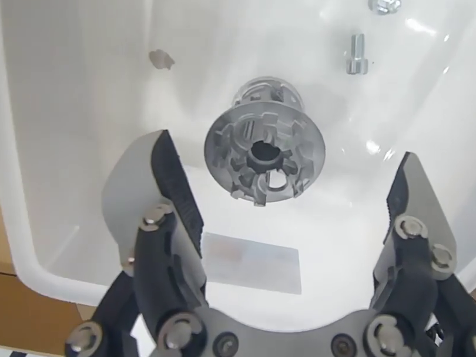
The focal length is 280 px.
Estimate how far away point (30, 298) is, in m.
0.240
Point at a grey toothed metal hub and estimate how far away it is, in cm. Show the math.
Position in the image: (264, 149)
Opposite edges: (229, 108), (307, 186)
Size in the image = √((307 - 229)² + (186 - 108)²) = 110 px
Actual size ≈ 5.1 cm
Depth = focal length · actual size / size in the image = 280 · 5.1 / 110 = 13.0 cm
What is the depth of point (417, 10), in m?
0.157
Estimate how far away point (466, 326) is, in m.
0.072
